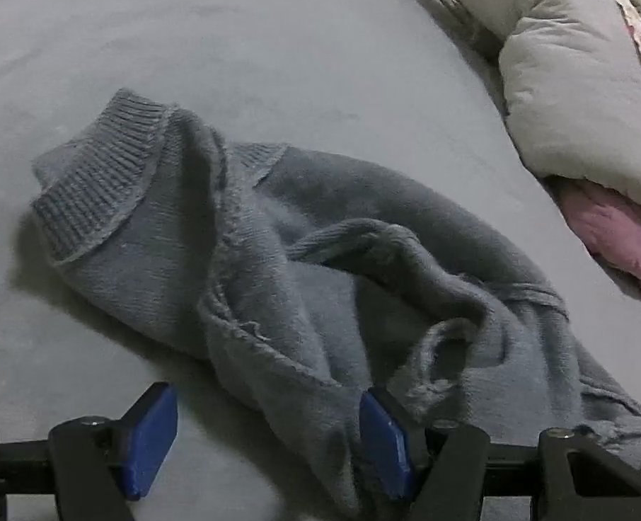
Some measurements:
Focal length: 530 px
in the picture how much farther away the spot at pixel (319, 124) is than the spot at pixel (175, 128)
a: 105 mm
b: 208 mm
b
The spot at pixel (638, 20) — depth?
a: 722 mm
b: 367 mm
c: 1421 mm
d: 187 mm
a
what's the real distance the spot at pixel (397, 57) to the spot at pixel (175, 128)
a: 1101 mm
b: 2280 mm
c: 532 mm
c
Looking at this photo, what's the depth of the spot at pixel (397, 57)?
a: 637 mm
b: 3057 mm
c: 291 mm
d: 1395 mm
a
Tell me which of the spot at pixel (91, 248) and the spot at pixel (4, 436) sits nearer to the lens.
a: the spot at pixel (4, 436)
b: the spot at pixel (91, 248)
a
How far from the camera would you say the spot at pixel (422, 76) is?
a: 4683 mm
b: 2417 mm
c: 1247 mm
d: 644 mm
d
